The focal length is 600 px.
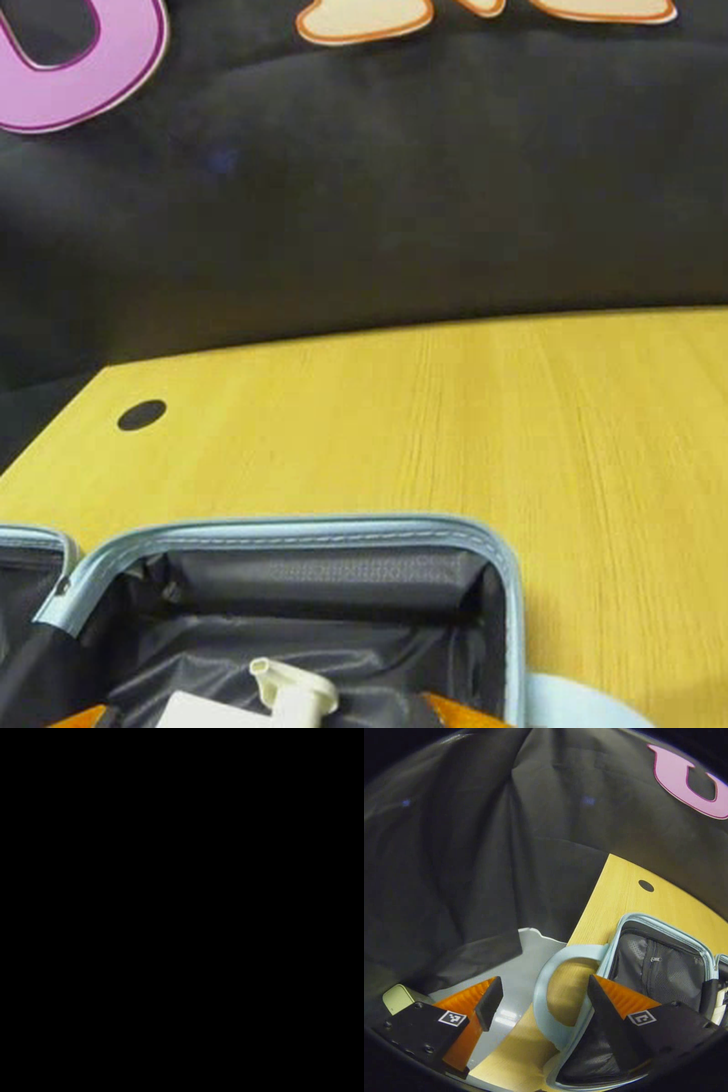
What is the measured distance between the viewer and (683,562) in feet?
0.978

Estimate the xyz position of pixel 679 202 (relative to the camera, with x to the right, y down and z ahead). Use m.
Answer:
(0.325, -0.198, 0.517)

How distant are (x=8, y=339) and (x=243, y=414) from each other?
1.219 feet

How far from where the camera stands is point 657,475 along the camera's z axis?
371 mm

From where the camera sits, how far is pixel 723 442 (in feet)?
1.269

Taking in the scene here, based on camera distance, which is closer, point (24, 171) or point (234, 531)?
point (234, 531)

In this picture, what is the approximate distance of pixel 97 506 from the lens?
43.1 centimetres

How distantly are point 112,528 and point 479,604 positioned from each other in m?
0.290

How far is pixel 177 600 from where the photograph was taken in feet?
1.007

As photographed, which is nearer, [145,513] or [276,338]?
[145,513]

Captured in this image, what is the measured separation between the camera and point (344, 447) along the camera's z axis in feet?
1.508

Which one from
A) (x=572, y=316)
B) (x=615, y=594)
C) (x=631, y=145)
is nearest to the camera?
(x=615, y=594)

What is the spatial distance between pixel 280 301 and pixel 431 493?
315mm

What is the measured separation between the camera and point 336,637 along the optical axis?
28.3 centimetres

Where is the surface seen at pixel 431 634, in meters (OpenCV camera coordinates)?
(0.040, 0.156, 0.275)

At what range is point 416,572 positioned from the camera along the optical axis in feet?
0.888

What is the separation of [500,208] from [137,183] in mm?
358

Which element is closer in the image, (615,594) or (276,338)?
(615,594)

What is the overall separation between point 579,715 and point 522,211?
19.19 inches

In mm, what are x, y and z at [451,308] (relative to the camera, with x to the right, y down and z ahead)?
(93, -67, 613)

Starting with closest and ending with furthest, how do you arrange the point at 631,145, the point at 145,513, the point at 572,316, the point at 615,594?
the point at 615,594 < the point at 145,513 < the point at 631,145 < the point at 572,316

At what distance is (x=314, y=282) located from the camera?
0.605m

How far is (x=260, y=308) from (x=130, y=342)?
167 mm
